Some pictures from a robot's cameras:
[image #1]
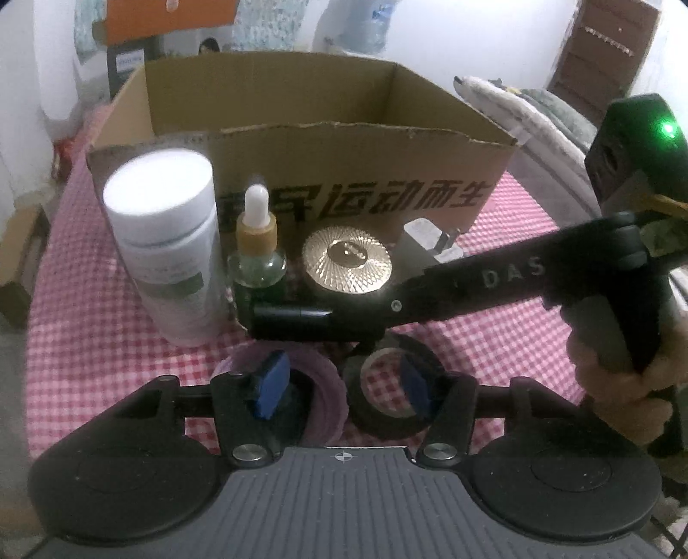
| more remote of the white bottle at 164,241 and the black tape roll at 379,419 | the black tape roll |
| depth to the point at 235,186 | 0.165m |
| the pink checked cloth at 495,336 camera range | 0.231m |
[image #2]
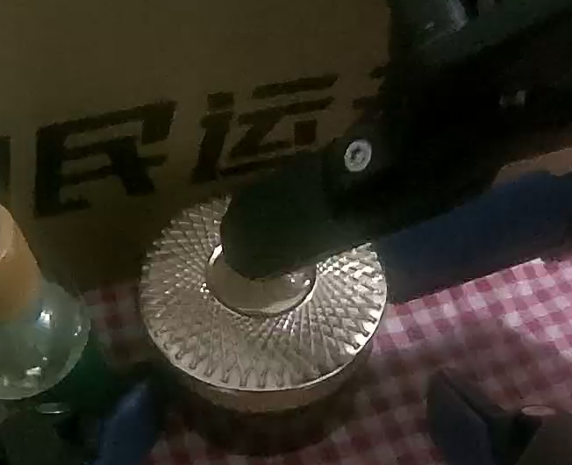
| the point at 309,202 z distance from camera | 0.114m |
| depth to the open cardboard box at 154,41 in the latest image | 0.130m |
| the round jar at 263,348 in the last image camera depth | 0.135m |
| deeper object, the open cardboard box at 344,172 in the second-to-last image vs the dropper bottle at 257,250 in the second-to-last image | the open cardboard box |
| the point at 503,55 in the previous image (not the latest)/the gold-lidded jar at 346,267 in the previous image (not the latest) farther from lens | the point at 503,55 in the previous image (not the latest) |
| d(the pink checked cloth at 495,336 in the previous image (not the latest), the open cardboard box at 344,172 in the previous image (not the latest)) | 0.165m |
